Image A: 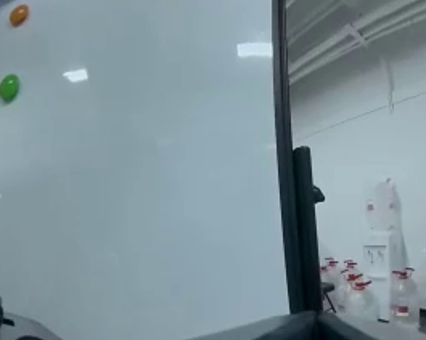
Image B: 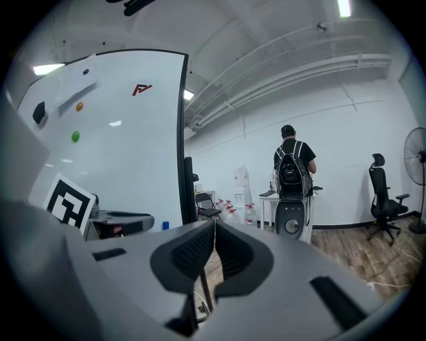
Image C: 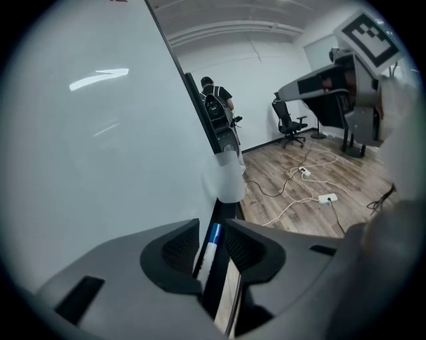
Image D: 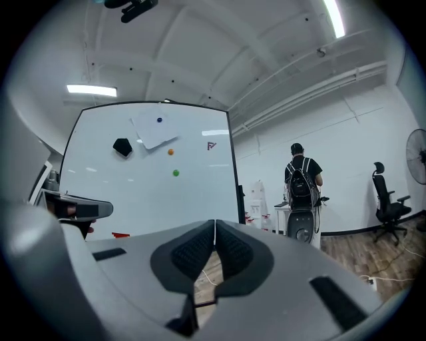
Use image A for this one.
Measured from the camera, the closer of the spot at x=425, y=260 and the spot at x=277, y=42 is the spot at x=277, y=42.
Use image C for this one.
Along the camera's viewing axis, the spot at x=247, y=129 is 7.7 ft out.
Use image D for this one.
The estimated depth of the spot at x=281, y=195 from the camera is 7.3 ft.
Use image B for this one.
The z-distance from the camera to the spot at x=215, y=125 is 10.9 ft.
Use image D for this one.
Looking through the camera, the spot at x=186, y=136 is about 1.9 ft away.
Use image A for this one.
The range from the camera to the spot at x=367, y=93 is 8.0 ft.
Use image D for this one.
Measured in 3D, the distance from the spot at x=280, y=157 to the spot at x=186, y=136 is 8.5 ft.
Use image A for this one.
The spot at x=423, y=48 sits 5.8 ft from the camera.
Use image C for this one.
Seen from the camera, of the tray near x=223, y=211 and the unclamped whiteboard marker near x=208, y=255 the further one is the tray.
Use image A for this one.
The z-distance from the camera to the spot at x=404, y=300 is 4.5 ft.
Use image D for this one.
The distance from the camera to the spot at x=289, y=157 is 7.0 ft.
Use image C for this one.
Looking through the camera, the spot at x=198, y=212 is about 0.6 ft away.
